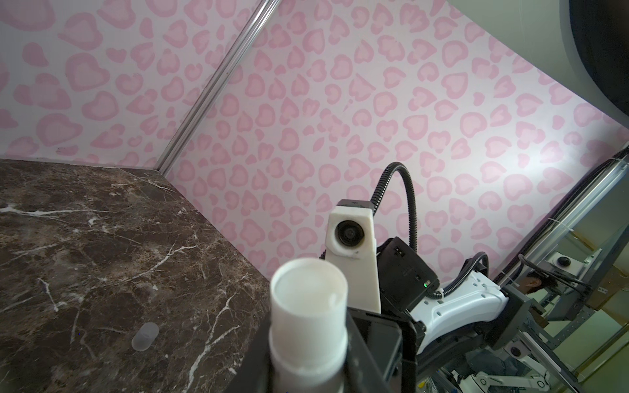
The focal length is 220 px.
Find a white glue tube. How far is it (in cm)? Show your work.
Position in the image: (309, 283)
Edges: (271, 325), (345, 325)
Span in pixels = 345 - 271 = 74 px
Real span: about 2.1 cm
Depth = focal length * real span / span in pixels = 220 * 2.1 / 74 = 6.2 cm
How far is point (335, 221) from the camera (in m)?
0.169
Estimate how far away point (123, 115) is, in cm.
55.7
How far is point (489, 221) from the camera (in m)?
0.641
